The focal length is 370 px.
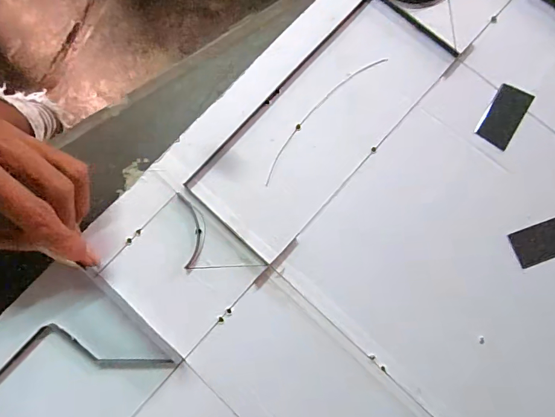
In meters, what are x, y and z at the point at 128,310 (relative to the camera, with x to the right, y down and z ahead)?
(-0.098, 0.066, 0.240)

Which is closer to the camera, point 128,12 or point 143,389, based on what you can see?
point 143,389

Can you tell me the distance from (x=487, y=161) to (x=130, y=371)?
275 millimetres

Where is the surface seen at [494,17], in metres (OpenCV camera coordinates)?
(0.160, -0.140, 0.271)

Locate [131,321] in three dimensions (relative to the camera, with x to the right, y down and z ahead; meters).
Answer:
(-0.095, 0.074, 0.239)

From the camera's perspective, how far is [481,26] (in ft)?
0.89

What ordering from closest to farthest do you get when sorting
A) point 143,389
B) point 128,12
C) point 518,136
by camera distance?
1. point 143,389
2. point 518,136
3. point 128,12

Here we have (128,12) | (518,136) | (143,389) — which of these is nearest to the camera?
(143,389)

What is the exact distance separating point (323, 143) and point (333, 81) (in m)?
0.05

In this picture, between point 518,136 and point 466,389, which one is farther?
point 518,136

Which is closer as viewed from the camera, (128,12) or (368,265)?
(368,265)

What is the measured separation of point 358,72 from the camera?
0.876 ft

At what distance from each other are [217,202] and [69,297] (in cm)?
11.5

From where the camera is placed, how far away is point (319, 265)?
247 mm

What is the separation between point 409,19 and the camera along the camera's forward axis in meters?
0.27

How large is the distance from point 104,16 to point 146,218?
3.978ft

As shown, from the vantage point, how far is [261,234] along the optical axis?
247mm

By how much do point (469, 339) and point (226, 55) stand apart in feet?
0.89

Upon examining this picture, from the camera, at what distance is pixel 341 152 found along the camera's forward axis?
0.843ft

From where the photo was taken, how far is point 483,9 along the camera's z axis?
0.27 meters

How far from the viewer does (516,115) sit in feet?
0.85

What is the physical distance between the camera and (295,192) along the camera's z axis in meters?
0.25

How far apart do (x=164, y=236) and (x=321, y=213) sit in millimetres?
107
